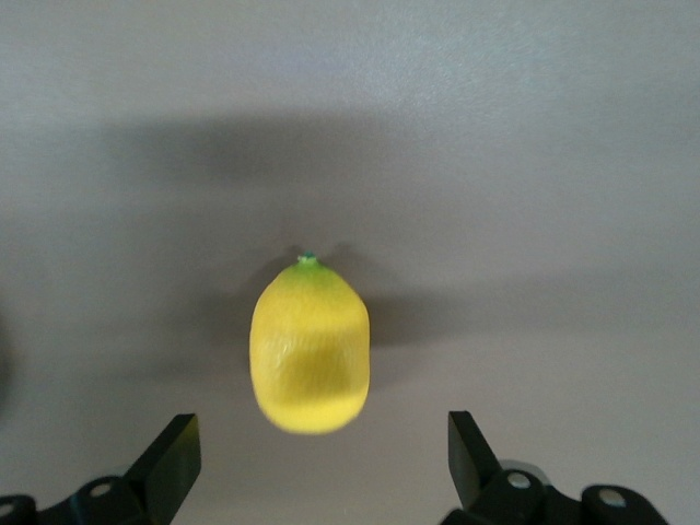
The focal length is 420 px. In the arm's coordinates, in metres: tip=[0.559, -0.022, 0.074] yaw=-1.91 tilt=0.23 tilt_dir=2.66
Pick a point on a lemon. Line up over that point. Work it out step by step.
Lemon: at (308, 350)
Going straight down, the gripper lands at: (331, 359)
Gap right in the image: about -0.011 m
Gap up in the image: about 0.006 m
Image right, in the arm's axes = (cos(yaw), sin(yaw)) = (cos(-1.91), sin(-1.91)) = (-0.333, -0.943)
Image up, in the arm's axes = (-sin(yaw), cos(yaw)) = (0.943, -0.333)
Move = gap right * image right + gap up * image up = -0.011 * (-0.333, -0.943) + 0.006 * (0.943, -0.333) = (0.009, 0.008) m
New position = tip + move = (0.559, -0.022) + (0.009, 0.008) = (0.568, -0.014) m
Length of the move = sqrt(0.009^2 + 0.008^2) = 0.012 m
Lined up to begin with (within 0.02 m)? 0.012 < 0.02, so yes
